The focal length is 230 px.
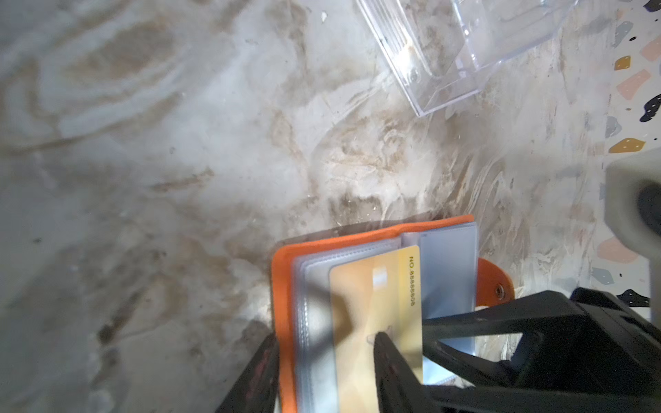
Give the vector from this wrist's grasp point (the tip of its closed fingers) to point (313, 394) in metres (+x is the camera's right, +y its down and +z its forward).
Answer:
(-0.005, 0.020, 0.004)

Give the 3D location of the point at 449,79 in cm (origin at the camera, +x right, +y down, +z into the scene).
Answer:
(8.0, -8.4, 15.0)

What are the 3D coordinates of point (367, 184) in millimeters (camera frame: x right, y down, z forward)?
(22, -16, 120)

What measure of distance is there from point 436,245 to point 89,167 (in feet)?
0.491

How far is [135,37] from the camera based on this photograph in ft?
0.222

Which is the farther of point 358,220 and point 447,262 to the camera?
point 447,262

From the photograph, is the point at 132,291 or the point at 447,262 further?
the point at 447,262

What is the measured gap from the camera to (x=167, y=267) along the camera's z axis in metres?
0.076

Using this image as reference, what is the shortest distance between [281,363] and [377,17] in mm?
156

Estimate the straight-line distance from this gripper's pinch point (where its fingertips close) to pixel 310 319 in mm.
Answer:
13

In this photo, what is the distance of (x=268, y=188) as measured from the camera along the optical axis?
92 millimetres

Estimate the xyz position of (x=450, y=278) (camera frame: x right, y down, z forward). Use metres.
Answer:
(0.076, 0.035, 0.141)

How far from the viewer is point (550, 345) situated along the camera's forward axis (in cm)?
11.4

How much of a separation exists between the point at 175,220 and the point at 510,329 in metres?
0.158

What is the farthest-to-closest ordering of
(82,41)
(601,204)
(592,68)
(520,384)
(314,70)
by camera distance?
(601,204)
(592,68)
(520,384)
(314,70)
(82,41)

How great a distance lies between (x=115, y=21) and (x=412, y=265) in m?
0.139

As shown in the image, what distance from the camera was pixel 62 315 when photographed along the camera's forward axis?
0.064 meters

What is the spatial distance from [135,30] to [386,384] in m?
0.128

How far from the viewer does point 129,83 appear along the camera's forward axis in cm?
6.8

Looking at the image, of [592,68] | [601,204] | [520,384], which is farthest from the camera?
[601,204]

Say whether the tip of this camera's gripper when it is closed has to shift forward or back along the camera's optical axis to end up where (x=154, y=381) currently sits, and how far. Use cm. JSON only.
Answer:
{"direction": "back", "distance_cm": 1.8}

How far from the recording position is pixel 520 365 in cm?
12.4

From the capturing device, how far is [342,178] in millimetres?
111

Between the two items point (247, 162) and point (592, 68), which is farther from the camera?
point (592, 68)

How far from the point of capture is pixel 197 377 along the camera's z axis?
83mm

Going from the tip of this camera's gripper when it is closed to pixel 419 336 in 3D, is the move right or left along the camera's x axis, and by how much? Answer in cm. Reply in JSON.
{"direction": "right", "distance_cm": 5.1}

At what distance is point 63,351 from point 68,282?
0.018m
